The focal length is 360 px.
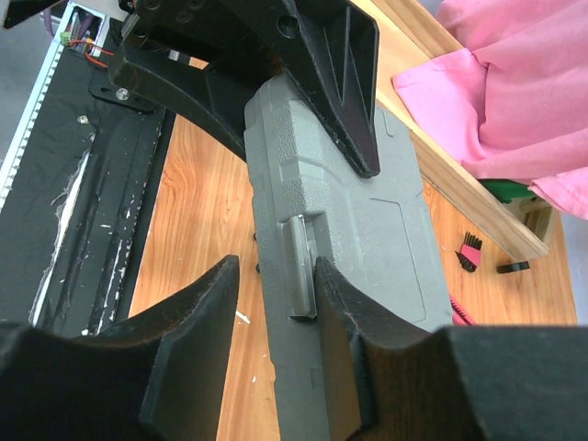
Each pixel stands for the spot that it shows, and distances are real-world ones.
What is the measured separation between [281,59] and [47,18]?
0.39 metres

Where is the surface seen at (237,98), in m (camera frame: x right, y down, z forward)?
(-0.030, -0.068, 0.202)

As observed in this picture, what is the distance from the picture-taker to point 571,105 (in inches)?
17.60

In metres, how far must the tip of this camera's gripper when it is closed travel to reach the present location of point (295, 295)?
0.01

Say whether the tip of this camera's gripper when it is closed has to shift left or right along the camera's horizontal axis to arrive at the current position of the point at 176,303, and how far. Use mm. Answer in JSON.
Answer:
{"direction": "left", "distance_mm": 23}

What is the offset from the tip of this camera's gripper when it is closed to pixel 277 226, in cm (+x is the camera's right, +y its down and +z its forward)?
(0.0, -1.6, 1.2)

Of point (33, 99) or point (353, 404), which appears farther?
point (33, 99)

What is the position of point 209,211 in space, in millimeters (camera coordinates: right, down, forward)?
(-93, -7, 411)

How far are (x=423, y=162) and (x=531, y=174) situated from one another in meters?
0.14

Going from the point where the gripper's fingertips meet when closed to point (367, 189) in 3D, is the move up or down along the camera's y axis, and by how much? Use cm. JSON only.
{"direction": "up", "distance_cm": 3.4}

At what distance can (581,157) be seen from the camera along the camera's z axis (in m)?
0.41

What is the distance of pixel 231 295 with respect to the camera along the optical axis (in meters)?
0.13

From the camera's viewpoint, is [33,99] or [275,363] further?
[33,99]

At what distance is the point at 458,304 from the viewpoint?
1.670ft

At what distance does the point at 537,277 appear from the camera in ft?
1.97

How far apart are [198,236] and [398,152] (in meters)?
0.26

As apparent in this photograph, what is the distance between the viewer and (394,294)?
17.3 cm

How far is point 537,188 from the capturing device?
0.41 m

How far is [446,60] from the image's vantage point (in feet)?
2.02

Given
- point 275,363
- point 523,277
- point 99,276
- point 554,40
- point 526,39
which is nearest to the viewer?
point 275,363

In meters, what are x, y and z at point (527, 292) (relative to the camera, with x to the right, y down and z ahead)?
(0.388, 0.122, 0.581)

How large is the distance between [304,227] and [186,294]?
6.6 cm

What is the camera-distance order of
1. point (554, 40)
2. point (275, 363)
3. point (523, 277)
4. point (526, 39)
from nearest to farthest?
point (275, 363)
point (554, 40)
point (526, 39)
point (523, 277)

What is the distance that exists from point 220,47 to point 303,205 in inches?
3.81

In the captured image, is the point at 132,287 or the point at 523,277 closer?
the point at 132,287

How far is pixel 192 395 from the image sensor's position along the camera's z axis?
0.08 m

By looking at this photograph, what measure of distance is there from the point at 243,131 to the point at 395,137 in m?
0.09
